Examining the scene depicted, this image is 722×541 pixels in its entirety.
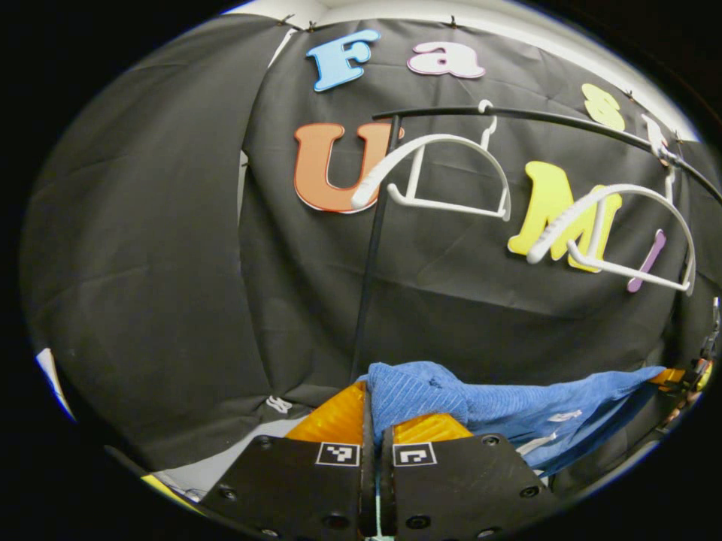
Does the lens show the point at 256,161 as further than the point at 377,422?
Yes

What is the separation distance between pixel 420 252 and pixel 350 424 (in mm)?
530

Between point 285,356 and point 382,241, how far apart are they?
67.2 centimetres

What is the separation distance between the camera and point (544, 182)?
40.0cm

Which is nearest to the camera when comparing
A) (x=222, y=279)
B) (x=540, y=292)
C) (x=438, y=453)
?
(x=438, y=453)

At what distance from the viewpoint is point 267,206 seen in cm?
64.6

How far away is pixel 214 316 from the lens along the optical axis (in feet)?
2.19

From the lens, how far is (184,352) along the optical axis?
59.4cm

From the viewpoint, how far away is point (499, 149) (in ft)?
1.43

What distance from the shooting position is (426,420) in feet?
0.27

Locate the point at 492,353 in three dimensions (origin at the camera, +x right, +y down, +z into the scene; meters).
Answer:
(0.414, 0.301, 0.640)

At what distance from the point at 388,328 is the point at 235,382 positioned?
697 mm

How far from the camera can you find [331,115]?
0.52m

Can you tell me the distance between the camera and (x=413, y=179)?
183 millimetres

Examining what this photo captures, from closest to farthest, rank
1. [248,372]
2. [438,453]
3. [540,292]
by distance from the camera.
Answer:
1. [438,453]
2. [540,292]
3. [248,372]

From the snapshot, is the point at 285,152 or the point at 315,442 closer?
the point at 315,442

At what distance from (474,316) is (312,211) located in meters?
0.55

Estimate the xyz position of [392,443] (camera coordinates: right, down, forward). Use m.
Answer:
(0.010, 0.073, 0.066)

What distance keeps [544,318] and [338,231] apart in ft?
2.13

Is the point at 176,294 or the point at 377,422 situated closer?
the point at 377,422

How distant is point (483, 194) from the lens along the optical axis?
479mm

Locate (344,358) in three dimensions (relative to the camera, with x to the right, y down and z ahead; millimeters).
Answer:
(-71, 389, 875)

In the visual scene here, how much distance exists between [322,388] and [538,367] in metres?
0.94
